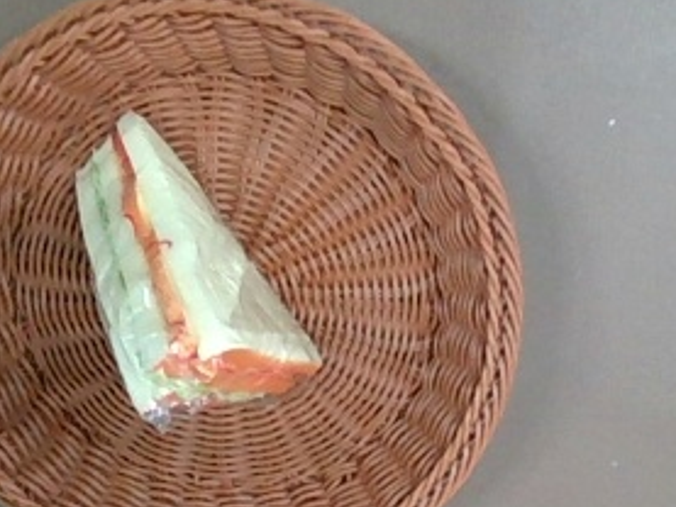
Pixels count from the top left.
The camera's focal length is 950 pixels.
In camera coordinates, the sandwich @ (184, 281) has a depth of 391 mm.
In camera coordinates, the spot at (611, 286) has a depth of 485 mm.
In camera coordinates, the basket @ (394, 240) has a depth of 474 mm.
